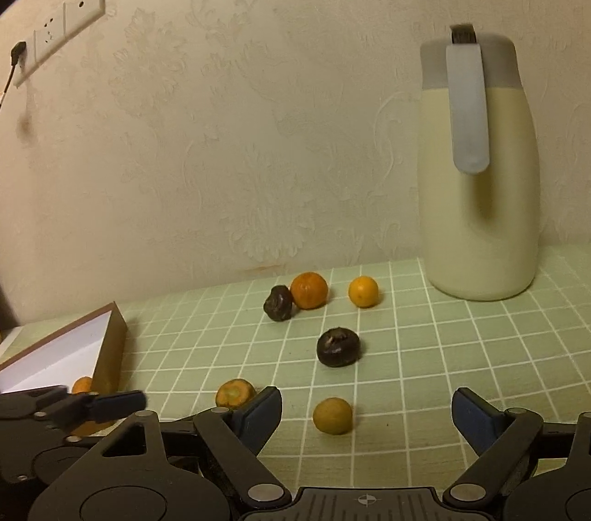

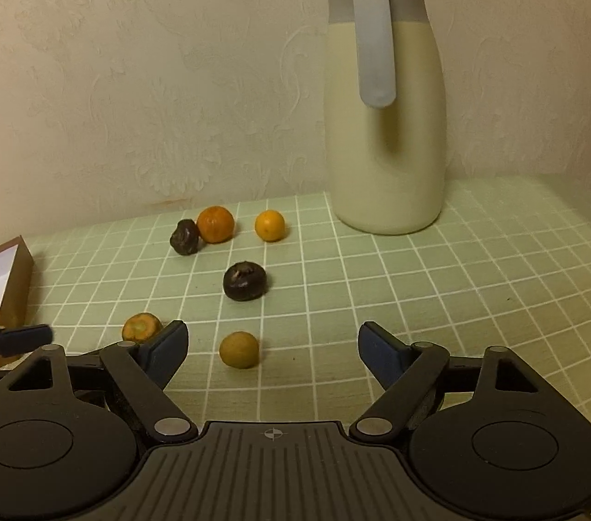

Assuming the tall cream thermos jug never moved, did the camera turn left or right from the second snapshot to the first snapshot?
left

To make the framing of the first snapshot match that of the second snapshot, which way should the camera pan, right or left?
right

